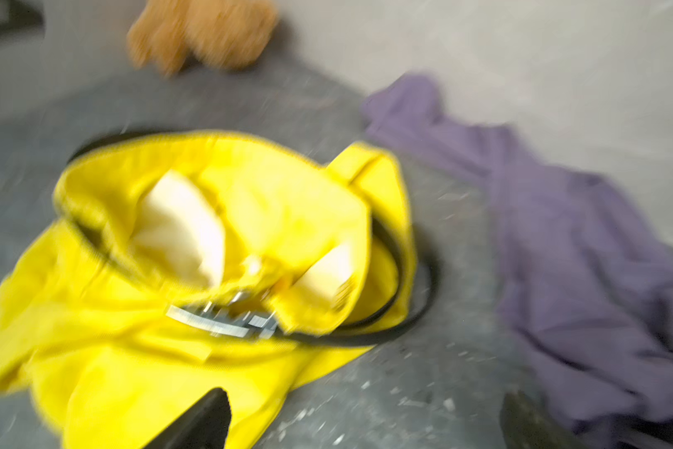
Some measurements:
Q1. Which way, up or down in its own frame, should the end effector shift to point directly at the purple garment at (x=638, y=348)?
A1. Down.

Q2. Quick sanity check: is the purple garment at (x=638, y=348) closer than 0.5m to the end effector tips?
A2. Yes.

